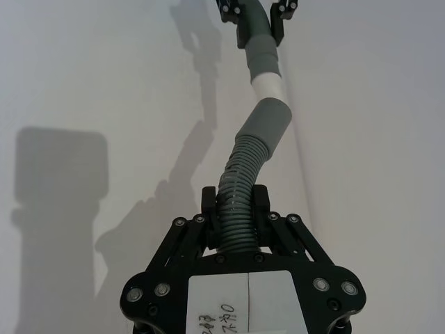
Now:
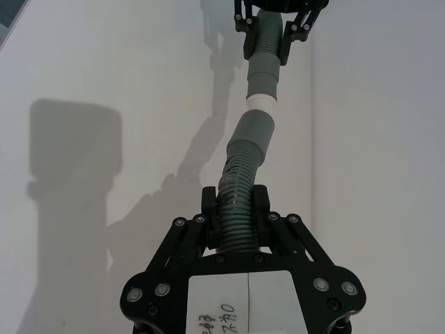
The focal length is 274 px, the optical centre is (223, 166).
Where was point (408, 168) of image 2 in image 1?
[376, 115]
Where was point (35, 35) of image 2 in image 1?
out of view
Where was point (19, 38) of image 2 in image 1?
out of view
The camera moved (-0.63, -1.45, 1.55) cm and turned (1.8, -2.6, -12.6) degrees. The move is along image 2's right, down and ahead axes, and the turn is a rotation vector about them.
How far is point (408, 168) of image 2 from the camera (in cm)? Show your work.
Same point in image 1: (376, 115)
Lens distortion: small
With the camera's turn undone = (376, 115) rotated by (-1.8, 2.6, 12.6) degrees = (399, 159)
Shift in x = 399 - 408 = -9 px, too small to triangulate
Estimated depth ~ 46.4 cm
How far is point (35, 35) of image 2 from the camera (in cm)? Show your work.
Same point in image 1: out of view, so can't triangulate
Estimated depth ~ 16.9 cm
